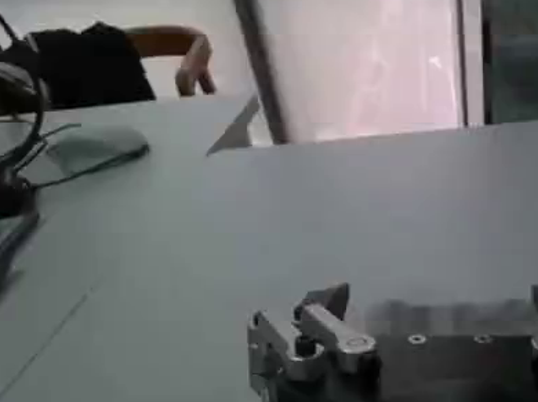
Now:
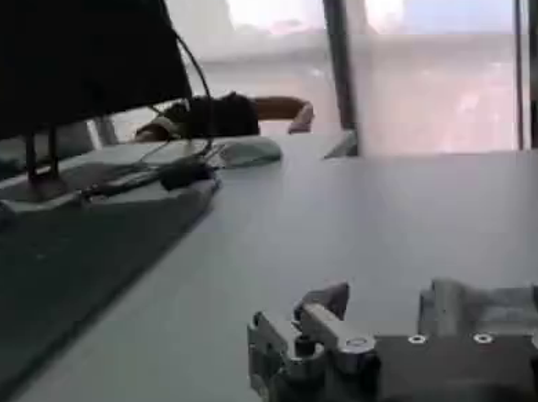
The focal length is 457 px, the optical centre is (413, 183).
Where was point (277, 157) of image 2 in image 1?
[142, 151]
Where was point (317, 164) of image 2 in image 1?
[202, 165]
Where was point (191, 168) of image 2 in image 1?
out of view
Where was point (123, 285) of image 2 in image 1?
out of view
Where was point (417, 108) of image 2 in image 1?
[340, 28]
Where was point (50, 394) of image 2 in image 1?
out of view
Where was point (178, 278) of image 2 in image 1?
out of view
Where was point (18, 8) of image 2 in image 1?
out of view
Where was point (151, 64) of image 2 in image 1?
out of view
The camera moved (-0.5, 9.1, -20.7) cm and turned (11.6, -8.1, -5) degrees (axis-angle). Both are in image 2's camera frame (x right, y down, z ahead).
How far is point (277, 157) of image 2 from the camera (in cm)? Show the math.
Same point in image 1: (142, 151)
Lens distortion: small
Corrected for the turn = (142, 151) rotated by (-11.6, 8.1, 5) degrees = (222, 224)
Disparity in y = 224 − 157 = 67 px
Pixels from centre = 224 − 183 = 41 px
Depth = (focal length × move down − pixels from centre × move ahead) ÷ disparity = (457 × 9.1 − 41 × (-20.7)) ÷ 67 = (4158.7 − (-848.7)) ÷ 67 = 5007.4 ÷ 67 = 74.7 cm
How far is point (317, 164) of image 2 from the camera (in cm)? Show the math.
Same point in image 1: (202, 165)
Lens distortion: small
Corrected for the turn = (202, 165) rotated by (-11.6, 8.1, 5) degrees = (273, 242)
Disparity in y = 242 − 164 = 78 px
Pixels from centre = 242 − 183 = 59 px
Depth = (focal length × move down − pixels from centre × move ahead) ÷ disparity = (457 × 9.1 − 59 × (-20.7)) ÷ 78 = (4158.7 − (-1221.3)) ÷ 78 = 5380 ÷ 78 = 69.0 cm
